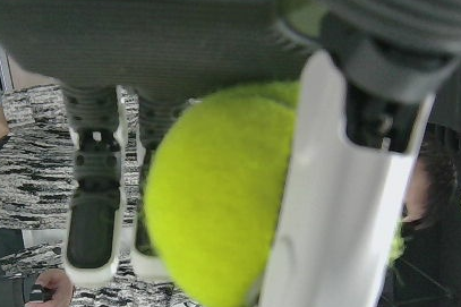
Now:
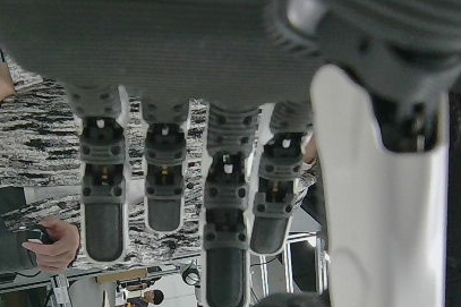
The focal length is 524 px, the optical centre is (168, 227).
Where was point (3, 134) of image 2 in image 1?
out of view
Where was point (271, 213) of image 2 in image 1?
moved
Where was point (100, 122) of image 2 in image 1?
moved
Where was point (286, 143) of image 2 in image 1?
moved
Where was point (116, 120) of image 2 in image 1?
moved
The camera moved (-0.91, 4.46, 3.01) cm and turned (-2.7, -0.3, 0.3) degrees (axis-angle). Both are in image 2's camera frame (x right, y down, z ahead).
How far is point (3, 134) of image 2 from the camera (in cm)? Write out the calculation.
Same point in image 1: out of view, so can't triangulate
Depth by eye: about 109.0 cm
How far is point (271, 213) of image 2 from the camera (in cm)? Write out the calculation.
Same point in image 1: it moved, so can't triangulate
Depth by eye: about 22.4 cm
